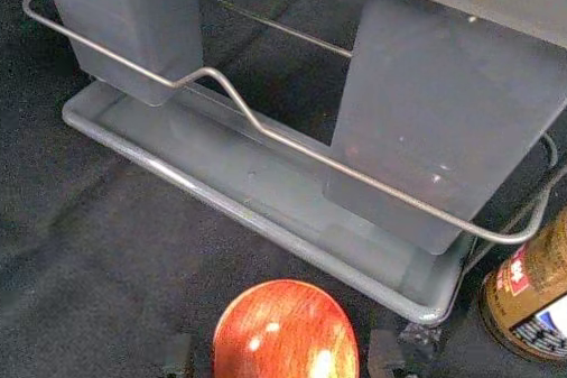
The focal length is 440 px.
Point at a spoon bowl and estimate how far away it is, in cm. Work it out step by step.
Position in the image: (285, 358)
Edge pixels: (212, 362), (358, 357)
Size in pixels = sqrt((358 - 212)^2 + (362 - 357)^2) = 146 px
Real size: about 6.0 cm
Distance from the camera = focal length * real size / size in pixels = 440 * 6.0 / 146 = 18.1 cm
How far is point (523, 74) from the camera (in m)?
0.109
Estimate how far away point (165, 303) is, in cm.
21.5
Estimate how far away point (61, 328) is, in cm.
20.8
